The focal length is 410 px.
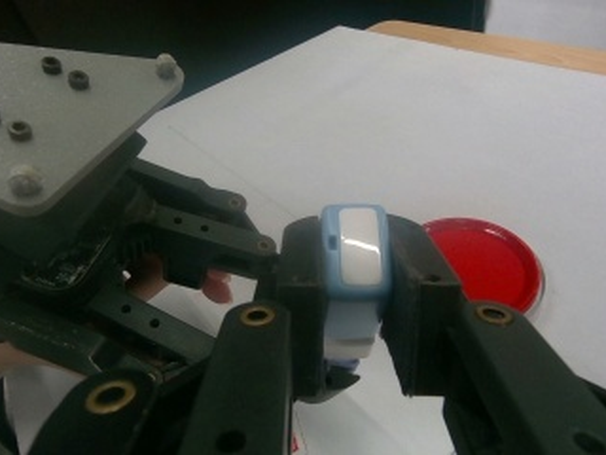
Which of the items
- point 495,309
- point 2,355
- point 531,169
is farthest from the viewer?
point 531,169

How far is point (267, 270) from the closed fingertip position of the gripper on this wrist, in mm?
58

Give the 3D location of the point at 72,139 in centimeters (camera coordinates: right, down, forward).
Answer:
(-5.0, -1.9, 9.1)

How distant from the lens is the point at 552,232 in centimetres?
24.1

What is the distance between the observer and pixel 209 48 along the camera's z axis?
3.706ft

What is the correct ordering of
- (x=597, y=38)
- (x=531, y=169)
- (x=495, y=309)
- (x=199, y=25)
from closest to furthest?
(x=495, y=309) < (x=531, y=169) < (x=199, y=25) < (x=597, y=38)

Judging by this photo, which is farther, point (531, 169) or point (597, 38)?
point (597, 38)

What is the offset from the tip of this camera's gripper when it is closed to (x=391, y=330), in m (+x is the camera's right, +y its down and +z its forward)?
(0.007, 0.015, -0.025)

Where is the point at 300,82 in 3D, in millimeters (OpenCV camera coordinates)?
(-3, -164, 466)

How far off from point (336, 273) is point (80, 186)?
67mm

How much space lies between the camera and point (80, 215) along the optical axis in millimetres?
104

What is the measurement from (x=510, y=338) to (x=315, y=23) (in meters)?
1.338

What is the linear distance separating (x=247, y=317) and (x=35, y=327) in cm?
8.1

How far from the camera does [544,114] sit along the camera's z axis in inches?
12.98

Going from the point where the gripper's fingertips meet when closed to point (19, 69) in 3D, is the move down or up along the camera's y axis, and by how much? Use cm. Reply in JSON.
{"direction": "up", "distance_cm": 4.3}

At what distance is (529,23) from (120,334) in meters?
1.807

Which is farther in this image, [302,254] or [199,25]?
[199,25]

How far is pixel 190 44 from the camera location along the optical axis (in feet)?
3.617

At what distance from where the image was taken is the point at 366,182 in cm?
31.1

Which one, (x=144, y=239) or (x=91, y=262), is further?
(x=144, y=239)

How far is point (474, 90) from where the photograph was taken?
0.380m

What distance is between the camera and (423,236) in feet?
0.298

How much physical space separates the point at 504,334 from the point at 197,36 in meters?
1.204

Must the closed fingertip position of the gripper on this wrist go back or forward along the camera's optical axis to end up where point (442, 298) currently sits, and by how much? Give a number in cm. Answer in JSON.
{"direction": "back", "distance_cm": 4.0}

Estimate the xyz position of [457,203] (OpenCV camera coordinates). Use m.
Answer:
(0.104, -0.016, 0.275)

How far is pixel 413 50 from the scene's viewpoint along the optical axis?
470 mm

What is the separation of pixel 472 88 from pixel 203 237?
332 mm
